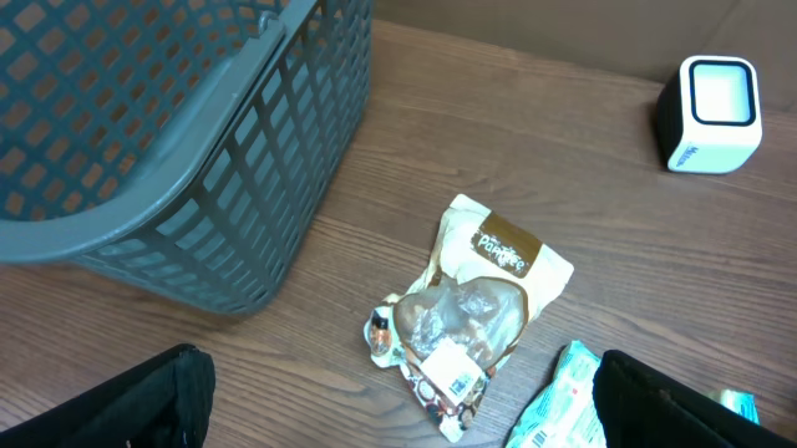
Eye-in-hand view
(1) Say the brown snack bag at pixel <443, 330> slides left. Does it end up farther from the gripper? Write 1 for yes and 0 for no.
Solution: 0
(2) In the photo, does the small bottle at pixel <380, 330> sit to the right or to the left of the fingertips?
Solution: Left.
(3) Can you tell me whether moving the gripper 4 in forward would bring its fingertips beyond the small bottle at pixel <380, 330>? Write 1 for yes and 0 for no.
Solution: 0
